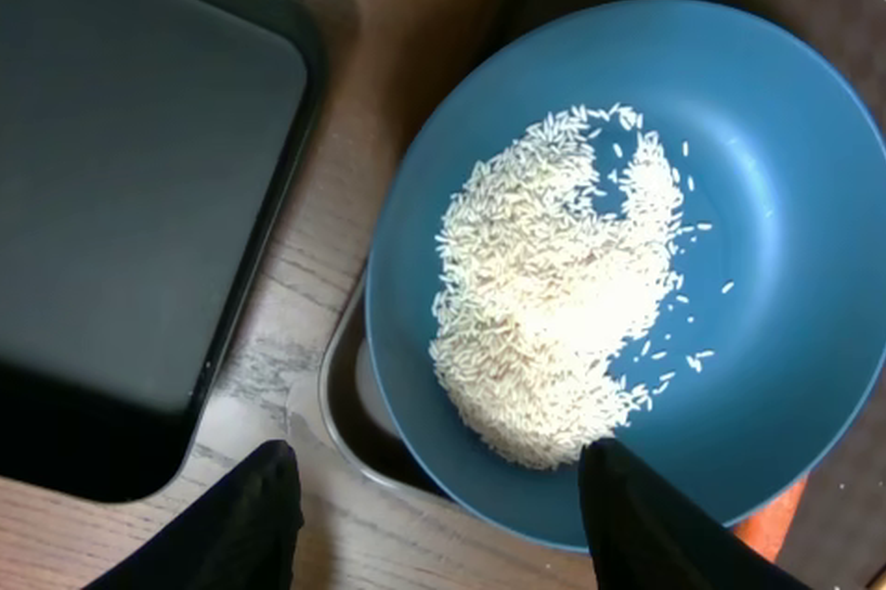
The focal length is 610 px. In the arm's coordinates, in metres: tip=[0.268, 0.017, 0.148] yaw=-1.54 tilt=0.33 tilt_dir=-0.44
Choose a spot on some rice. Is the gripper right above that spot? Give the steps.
Rice: pixel (558, 314)
Going straight down, the gripper lands at: (386, 302)
Error right in the picture ≈ 0.074 m
Error up in the picture ≈ -0.014 m
Picture right, in the arm's axes = (cos(yaw), sin(yaw)) = (cos(-1.54), sin(-1.54)) = (0.031, -1.000)
Picture up, in the arm's axes = (-sin(yaw), cos(yaw)) = (1.000, 0.031)
Move = error right × picture right + error up × picture up = 0.074 × (0.031, -1.000) + (-0.014) × (1.000, 0.031) = (-0.012, -0.074) m
Target = tip + move = (0.268, 0.017) + (-0.012, -0.074) = (0.256, -0.057) m
Length of the move = √((-0.012)² + (-0.074)²) = 0.075 m
Lined up (within 0.02 m)? 0.075 ≥ 0.02, so no
